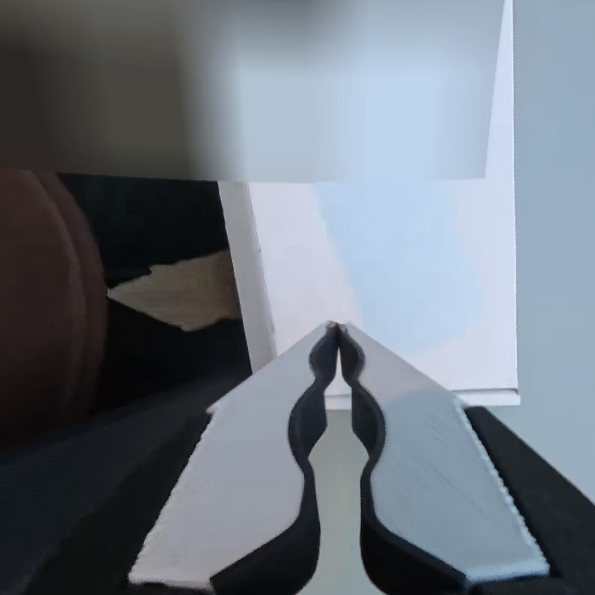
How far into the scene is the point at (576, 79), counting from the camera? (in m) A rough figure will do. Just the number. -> 0.20
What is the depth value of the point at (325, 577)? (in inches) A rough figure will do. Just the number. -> 10
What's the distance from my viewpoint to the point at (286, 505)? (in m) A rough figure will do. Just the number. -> 0.07
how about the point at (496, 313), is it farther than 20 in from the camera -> no
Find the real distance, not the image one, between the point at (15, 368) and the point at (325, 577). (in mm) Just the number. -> 216
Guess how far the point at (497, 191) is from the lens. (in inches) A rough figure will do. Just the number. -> 7
